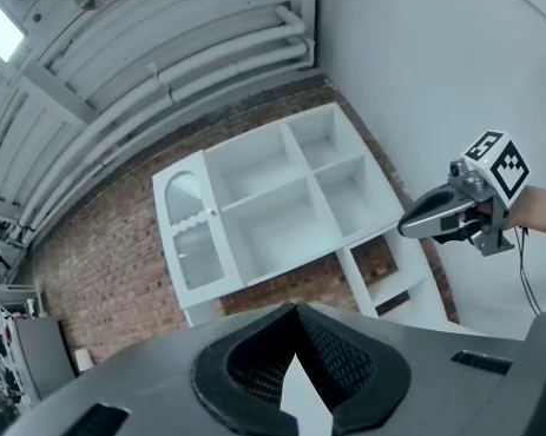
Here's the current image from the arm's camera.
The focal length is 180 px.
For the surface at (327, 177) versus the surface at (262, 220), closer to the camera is the surface at (327, 177).
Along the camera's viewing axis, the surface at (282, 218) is 92.7 cm out.
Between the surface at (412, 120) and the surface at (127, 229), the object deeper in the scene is the surface at (127, 229).
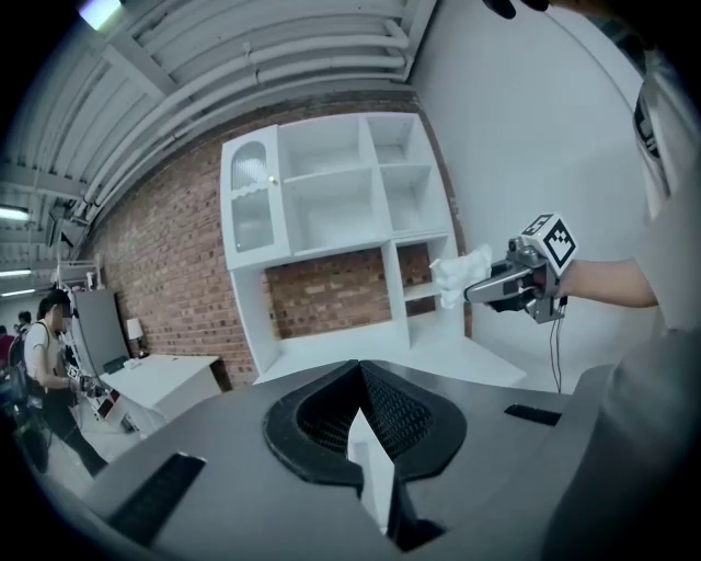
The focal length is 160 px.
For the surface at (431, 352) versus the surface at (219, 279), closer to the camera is the surface at (431, 352).
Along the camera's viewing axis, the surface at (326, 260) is 91.6 cm out.
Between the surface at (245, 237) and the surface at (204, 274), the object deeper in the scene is the surface at (204, 274).
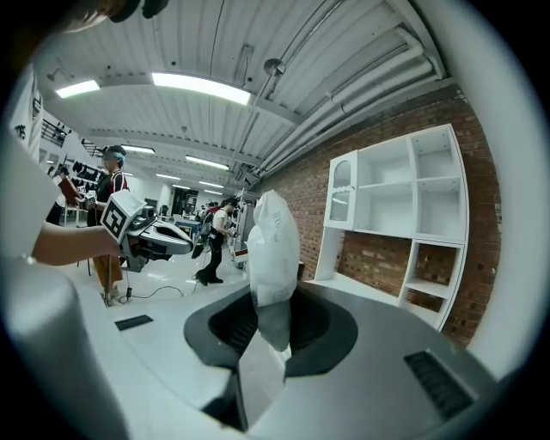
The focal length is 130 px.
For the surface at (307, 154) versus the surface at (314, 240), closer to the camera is the surface at (314, 240).
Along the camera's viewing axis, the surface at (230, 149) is 311.6 cm out.
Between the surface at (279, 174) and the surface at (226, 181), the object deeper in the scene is the surface at (226, 181).
